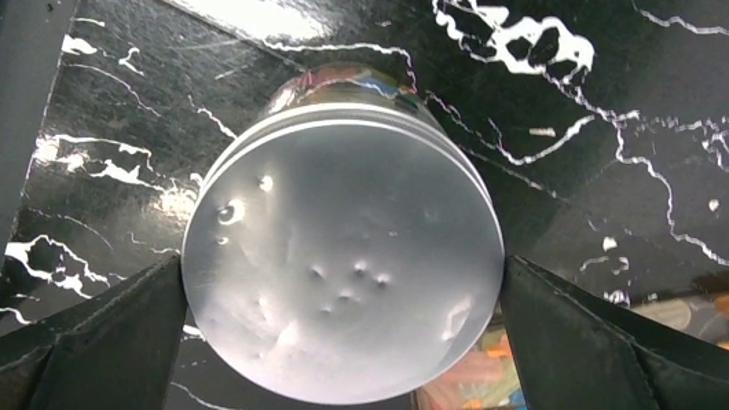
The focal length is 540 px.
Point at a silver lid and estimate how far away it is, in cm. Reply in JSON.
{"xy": [341, 253], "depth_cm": 13.6}
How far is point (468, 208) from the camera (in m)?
0.13
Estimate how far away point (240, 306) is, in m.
0.14
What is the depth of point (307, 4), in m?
0.22
